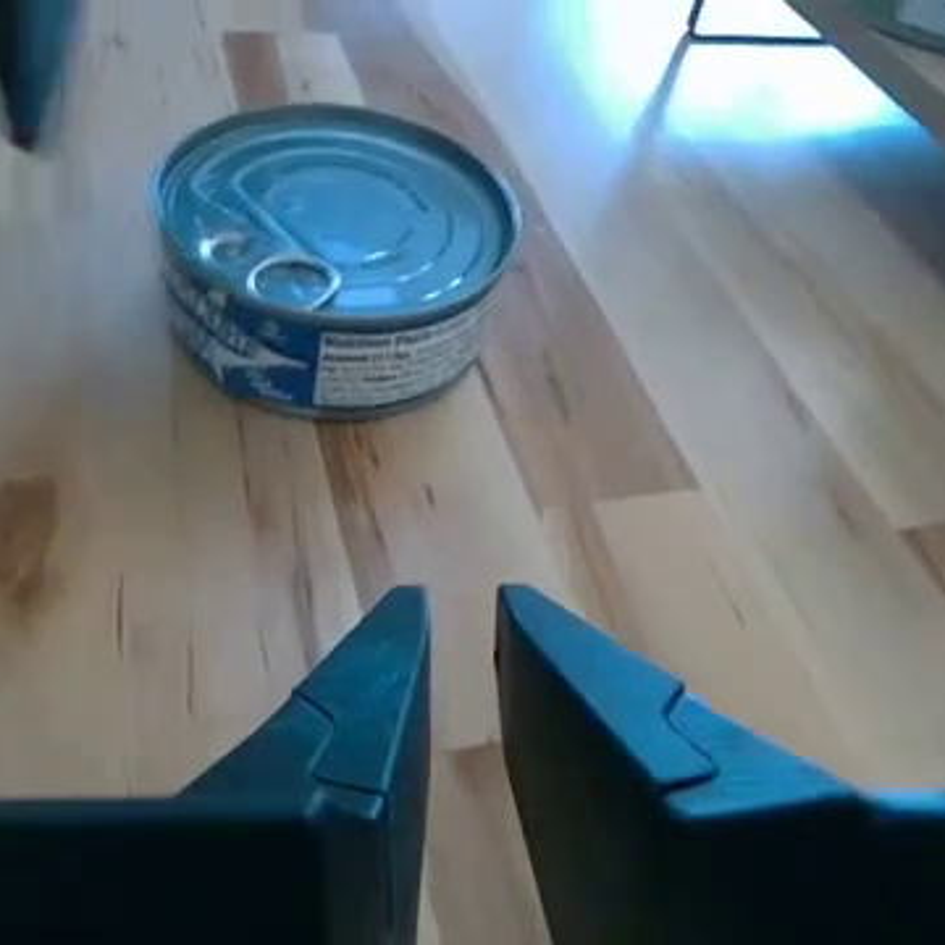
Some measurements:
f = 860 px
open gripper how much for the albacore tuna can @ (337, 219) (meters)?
around 0.072 m
